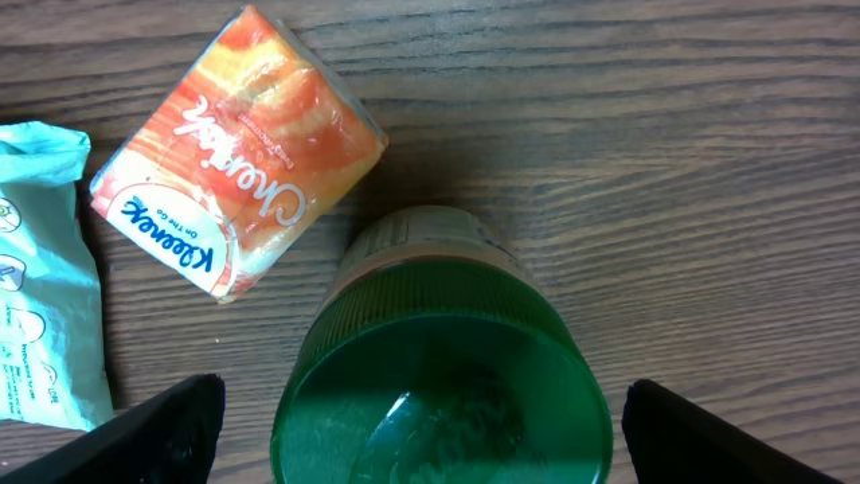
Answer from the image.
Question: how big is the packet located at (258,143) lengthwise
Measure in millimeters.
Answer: I'd guess 75 mm.

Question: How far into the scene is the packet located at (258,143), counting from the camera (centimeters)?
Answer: Maybe 12.1 cm.

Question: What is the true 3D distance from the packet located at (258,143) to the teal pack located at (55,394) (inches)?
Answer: ~4.5 in

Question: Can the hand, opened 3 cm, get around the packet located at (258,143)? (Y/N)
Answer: N.

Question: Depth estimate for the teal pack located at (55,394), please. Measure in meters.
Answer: Around 0.147 m.

